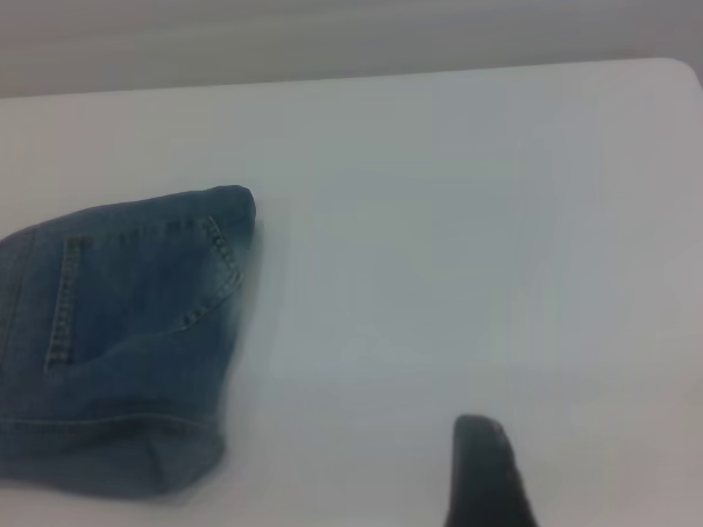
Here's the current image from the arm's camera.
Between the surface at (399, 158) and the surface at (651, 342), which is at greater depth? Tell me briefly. The surface at (399, 158) is the more distant one.
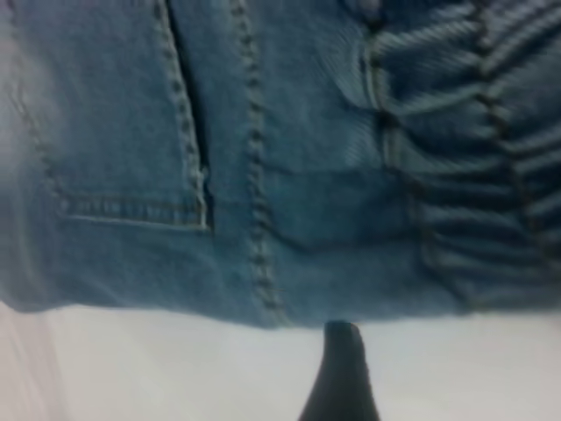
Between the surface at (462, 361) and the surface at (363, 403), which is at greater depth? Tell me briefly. The surface at (462, 361) is the more distant one.
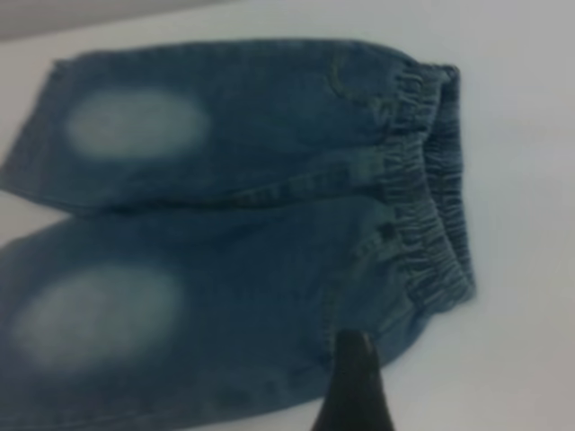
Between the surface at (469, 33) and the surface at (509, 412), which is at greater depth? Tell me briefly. The surface at (469, 33) is the more distant one.
